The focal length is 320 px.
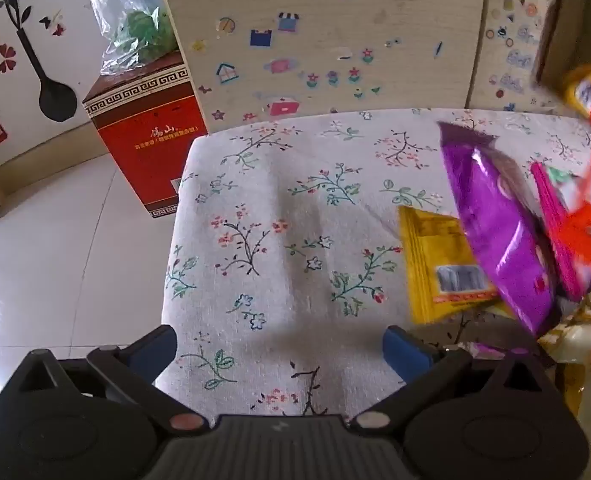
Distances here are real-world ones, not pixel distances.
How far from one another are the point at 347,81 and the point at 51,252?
73.2cm

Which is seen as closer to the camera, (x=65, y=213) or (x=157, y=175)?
(x=157, y=175)

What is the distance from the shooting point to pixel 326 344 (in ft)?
0.491

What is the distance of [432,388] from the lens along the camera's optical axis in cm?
7.0

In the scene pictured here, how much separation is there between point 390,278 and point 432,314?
36 millimetres

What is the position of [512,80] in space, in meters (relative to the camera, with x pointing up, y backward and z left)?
(0.172, -0.246, -0.233)

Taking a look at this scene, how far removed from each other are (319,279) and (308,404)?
6.8 cm

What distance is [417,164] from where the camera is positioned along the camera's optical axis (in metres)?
0.229

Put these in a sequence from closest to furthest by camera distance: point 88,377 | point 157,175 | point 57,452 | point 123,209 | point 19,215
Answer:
point 57,452, point 88,377, point 157,175, point 123,209, point 19,215

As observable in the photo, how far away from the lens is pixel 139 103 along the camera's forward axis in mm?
405

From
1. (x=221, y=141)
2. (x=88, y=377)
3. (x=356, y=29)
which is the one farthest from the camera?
(x=221, y=141)

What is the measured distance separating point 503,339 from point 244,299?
0.147m

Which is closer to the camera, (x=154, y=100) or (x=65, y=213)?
(x=154, y=100)

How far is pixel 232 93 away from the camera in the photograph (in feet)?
0.828

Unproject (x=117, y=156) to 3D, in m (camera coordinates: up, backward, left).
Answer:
(0.145, -0.464, 0.301)

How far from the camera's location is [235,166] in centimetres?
24.4

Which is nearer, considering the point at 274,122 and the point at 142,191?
the point at 274,122

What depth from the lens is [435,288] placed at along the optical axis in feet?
0.470

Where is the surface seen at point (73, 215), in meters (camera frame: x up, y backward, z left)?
(0.068, -0.651, 0.555)

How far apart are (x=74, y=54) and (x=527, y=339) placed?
934 millimetres

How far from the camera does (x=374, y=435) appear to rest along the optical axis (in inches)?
2.17

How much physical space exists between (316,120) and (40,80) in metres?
0.809

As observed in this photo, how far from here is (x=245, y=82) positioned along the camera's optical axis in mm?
245
